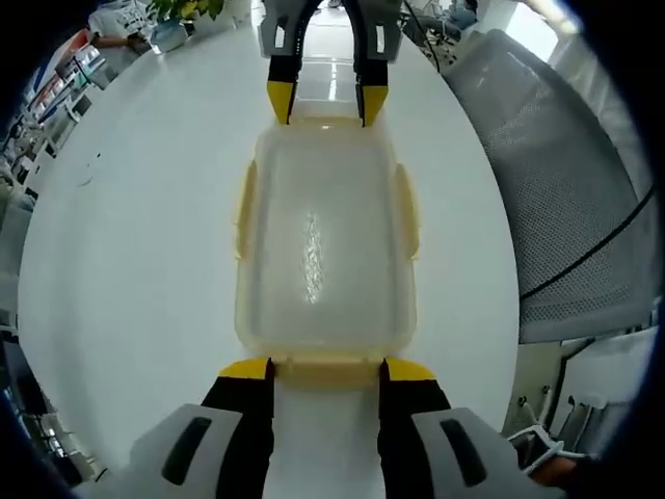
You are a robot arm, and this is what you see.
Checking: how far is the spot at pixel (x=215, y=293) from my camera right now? Estimated at 14.4 cm.
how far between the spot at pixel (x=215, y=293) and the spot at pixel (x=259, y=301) The distance is about 3.5 cm.
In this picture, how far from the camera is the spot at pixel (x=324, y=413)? It's about 12.6 cm away.
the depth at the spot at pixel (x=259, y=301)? Roughly 14.3 cm from the viewpoint.
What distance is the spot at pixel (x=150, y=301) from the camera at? 13.8 cm or so.
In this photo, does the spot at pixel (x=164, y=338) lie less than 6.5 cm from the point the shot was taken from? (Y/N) N.
